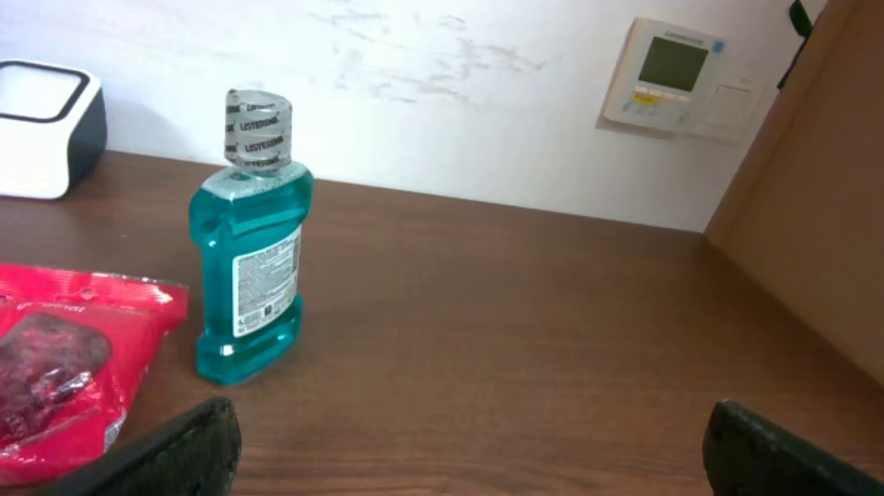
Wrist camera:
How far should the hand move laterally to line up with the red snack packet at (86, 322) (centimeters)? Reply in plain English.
The sideways correction needed to align the end effector with the red snack packet at (86, 322) is 21.7 centimeters to the left.
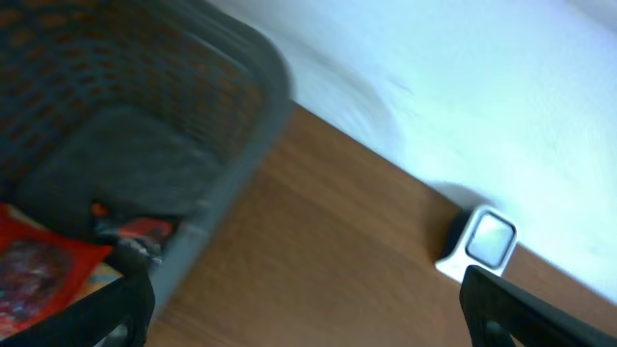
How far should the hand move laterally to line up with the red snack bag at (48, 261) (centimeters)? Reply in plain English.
The sideways correction needed to align the end effector with the red snack bag at (48, 261) is 30.7 centimeters to the left.
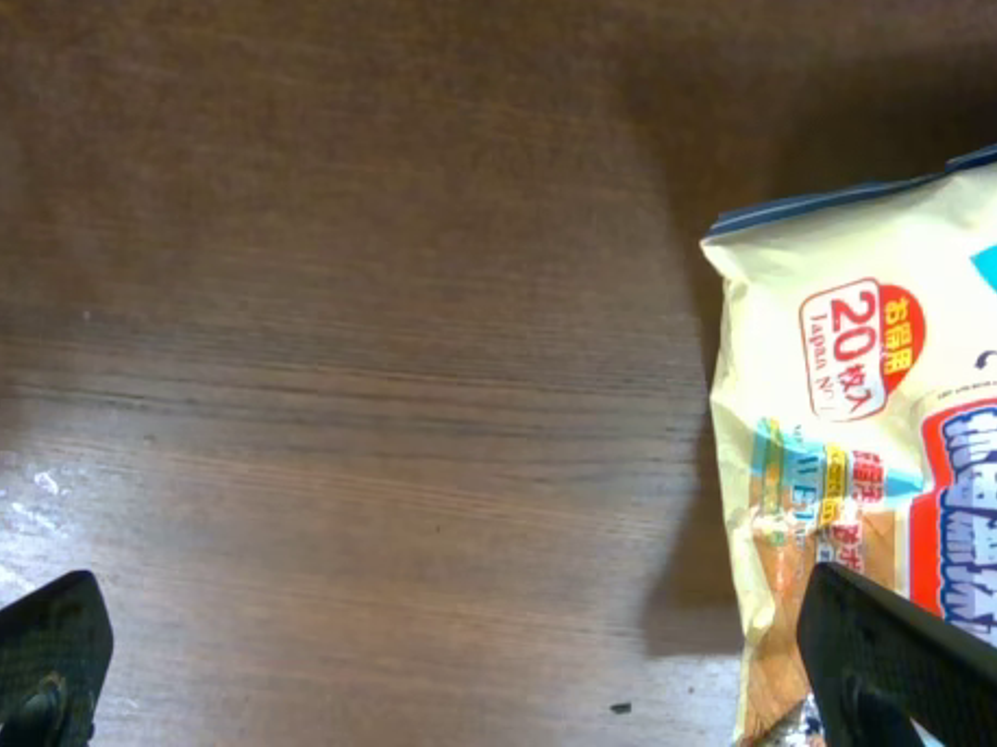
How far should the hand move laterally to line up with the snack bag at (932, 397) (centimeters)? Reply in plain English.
The sideways correction needed to align the end effector with the snack bag at (932, 397) is 13.0 centimeters to the right.
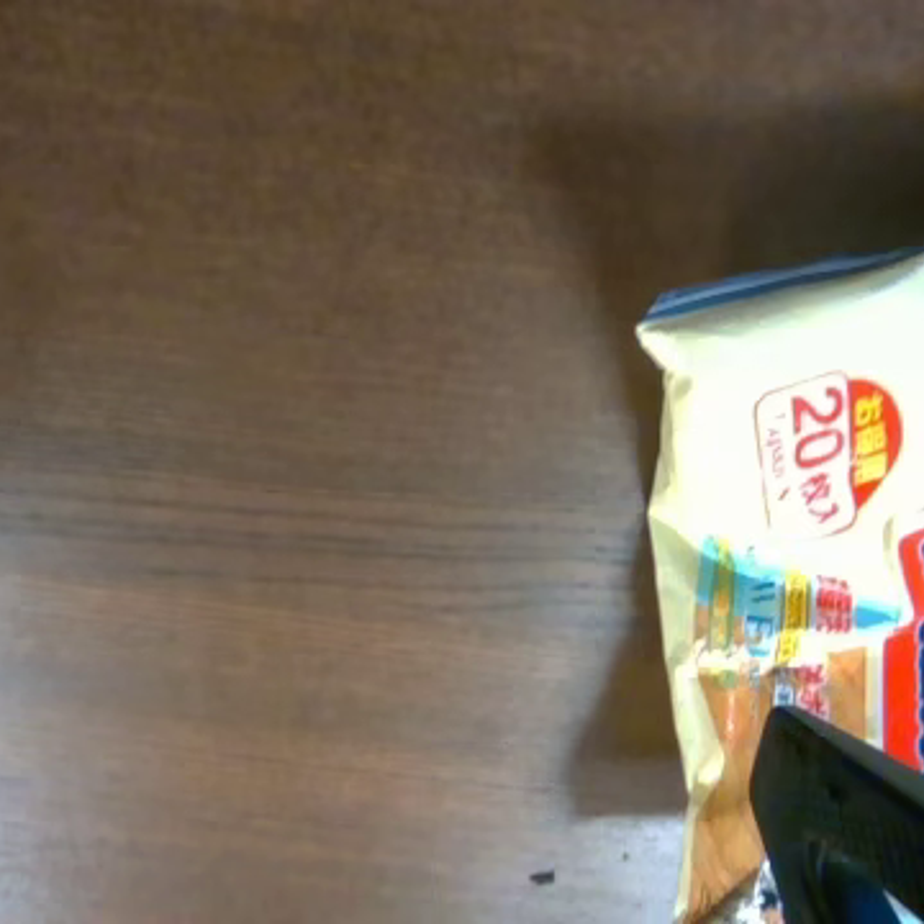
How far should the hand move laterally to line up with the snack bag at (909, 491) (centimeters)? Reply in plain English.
The sideways correction needed to align the end effector with the snack bag at (909, 491) is 12.9 centimeters to the right.
